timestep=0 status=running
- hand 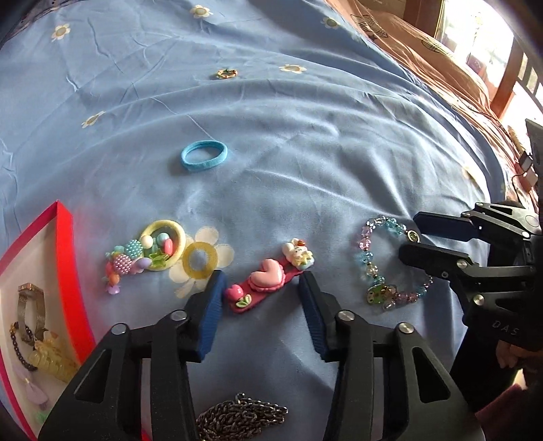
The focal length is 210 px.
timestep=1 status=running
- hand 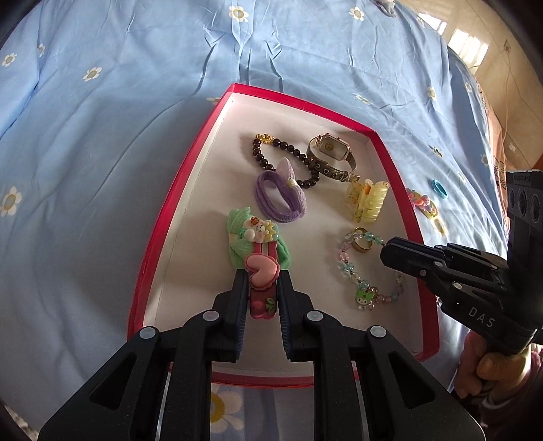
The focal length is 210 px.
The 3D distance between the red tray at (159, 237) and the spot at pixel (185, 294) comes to 3.7 centimeters.
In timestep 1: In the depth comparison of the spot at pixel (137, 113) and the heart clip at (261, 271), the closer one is the heart clip at (261, 271).
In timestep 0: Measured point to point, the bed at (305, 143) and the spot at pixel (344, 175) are 4.9 centimeters apart.
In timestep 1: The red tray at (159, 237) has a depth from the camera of 10.6 centimeters.
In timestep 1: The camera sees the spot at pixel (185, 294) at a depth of 11.4 centimeters.
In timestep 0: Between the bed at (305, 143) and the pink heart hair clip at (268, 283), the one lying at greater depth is the bed.
